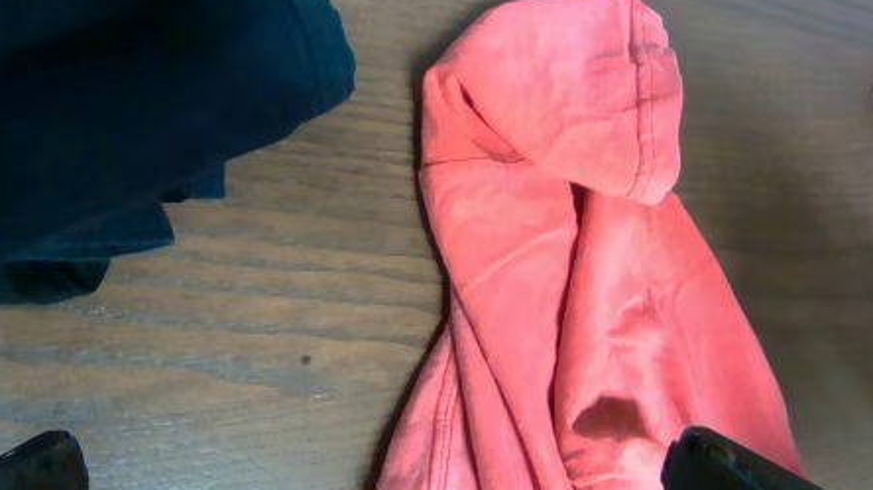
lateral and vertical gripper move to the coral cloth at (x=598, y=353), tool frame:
3.7 inches right and 3.6 inches down
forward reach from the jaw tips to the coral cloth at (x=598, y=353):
5.9 inches
